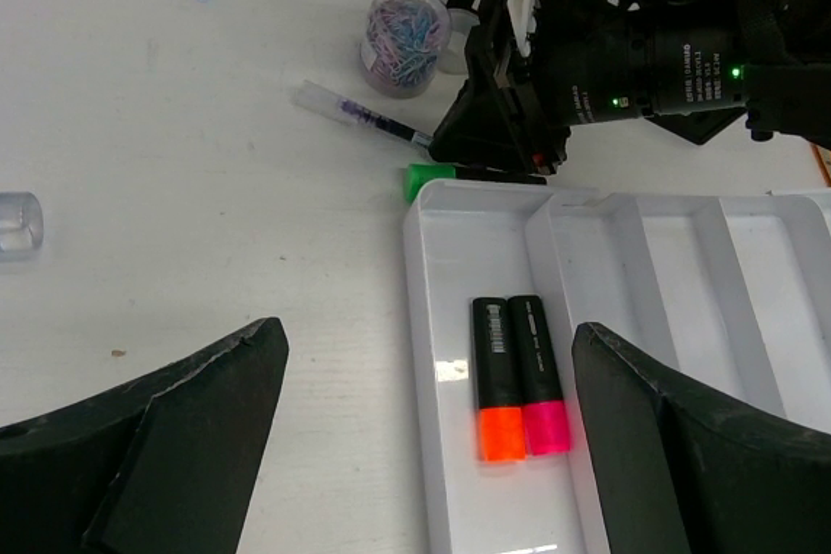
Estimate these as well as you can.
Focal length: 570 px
To be level with the white tray seen at (425, 395), the gripper must still advance 8cm.
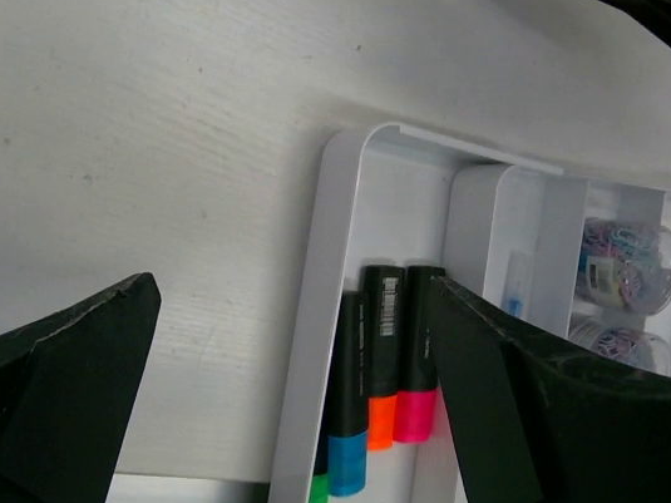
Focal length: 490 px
To be level with the tray seen at (320, 289), the gripper must still advance 5cm.
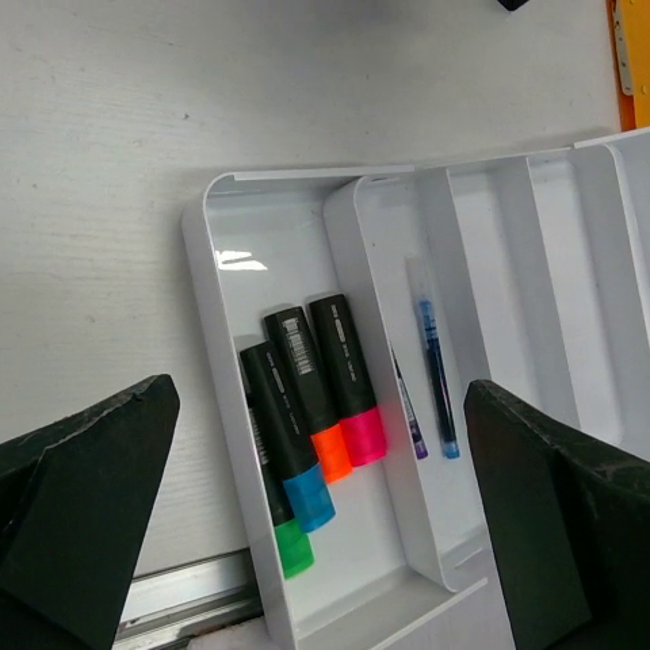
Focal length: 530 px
To be level with the tray seen at (619, 271), the gripper must still advance 25cm.
